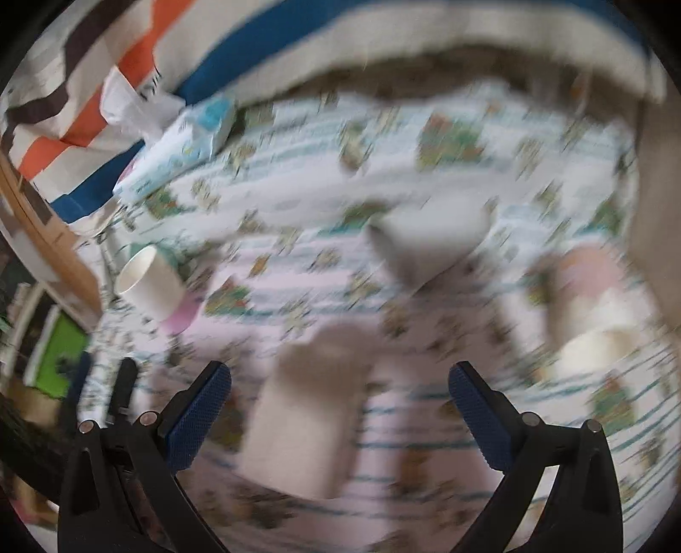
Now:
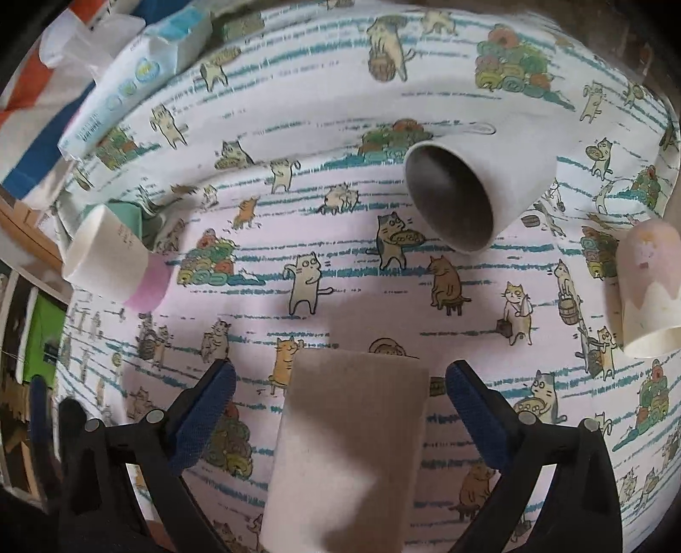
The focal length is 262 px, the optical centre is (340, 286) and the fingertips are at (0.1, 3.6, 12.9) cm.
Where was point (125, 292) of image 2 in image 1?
[163, 315]
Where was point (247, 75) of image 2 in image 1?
[261, 166]
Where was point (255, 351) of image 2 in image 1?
[256, 363]
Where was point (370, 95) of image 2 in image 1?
[342, 183]
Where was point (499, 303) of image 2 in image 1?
[435, 329]
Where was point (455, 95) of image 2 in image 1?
[404, 176]
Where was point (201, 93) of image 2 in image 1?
[229, 177]
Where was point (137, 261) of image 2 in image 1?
[174, 294]
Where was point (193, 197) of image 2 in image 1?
[219, 251]
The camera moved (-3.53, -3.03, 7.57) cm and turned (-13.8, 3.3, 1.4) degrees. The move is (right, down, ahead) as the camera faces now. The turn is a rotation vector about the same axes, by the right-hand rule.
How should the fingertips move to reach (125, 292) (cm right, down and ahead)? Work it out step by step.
In image 1: (163, 315)
Lens distortion: too large to triangulate
Depth: about 18.3 cm
Right of the camera: about -20.1 cm
Down from the camera: about 0.6 cm
From the fingertips = (right, down, depth) - fingertips = (-20.1, 0.6, 18.3) - (0.1, 3.6, 12.9) = (-20.2, -3.0, 5.4) cm
Is that point where the fingertips would close? no
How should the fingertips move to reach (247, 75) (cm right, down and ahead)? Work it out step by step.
In image 1: (261, 166)
Lens distortion: too large to triangulate
Depth: about 13.8 cm
Right of the camera: about -7.0 cm
Down from the camera: about -15.8 cm
From the fingertips = (right, down, depth) - fingertips = (-7.0, -15.8, 13.8) - (0.1, 3.6, 12.9) = (-7.1, -19.4, 0.9) cm
Is that point where the fingertips would close? no
